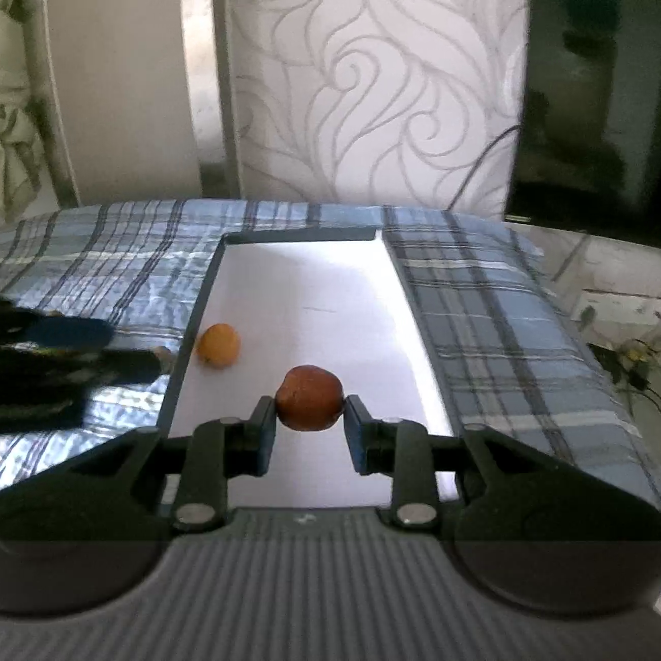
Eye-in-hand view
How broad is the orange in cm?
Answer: roughly 3.5 centimeters
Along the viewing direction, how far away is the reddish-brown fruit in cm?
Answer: 13.5 centimeters or so.
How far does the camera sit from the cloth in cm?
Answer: It's about 46.3 centimeters away.
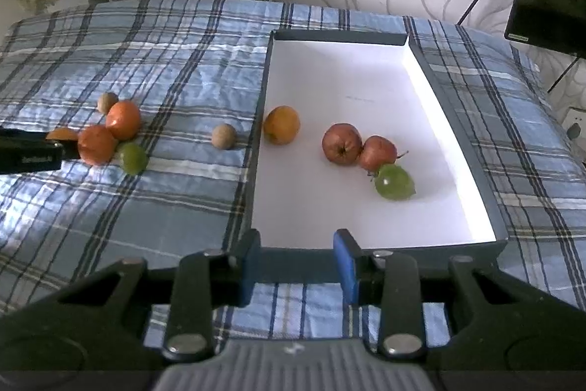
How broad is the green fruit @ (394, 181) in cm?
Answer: roughly 3.4 centimeters
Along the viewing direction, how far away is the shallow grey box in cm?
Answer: 31.6 centimeters or so.
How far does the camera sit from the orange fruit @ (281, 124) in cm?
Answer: It's about 32.2 centimeters away.
